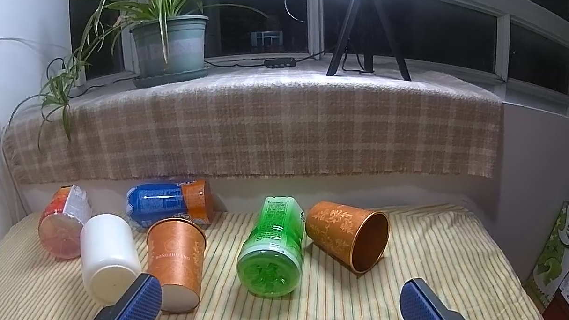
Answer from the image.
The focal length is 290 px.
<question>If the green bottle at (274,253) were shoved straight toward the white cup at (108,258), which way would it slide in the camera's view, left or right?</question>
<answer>left</answer>
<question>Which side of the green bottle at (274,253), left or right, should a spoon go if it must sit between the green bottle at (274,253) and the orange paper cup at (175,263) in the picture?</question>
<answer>left</answer>
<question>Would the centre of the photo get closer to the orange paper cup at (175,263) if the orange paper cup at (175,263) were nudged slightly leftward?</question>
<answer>no</answer>
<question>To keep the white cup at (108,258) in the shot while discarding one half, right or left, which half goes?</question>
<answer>right</answer>
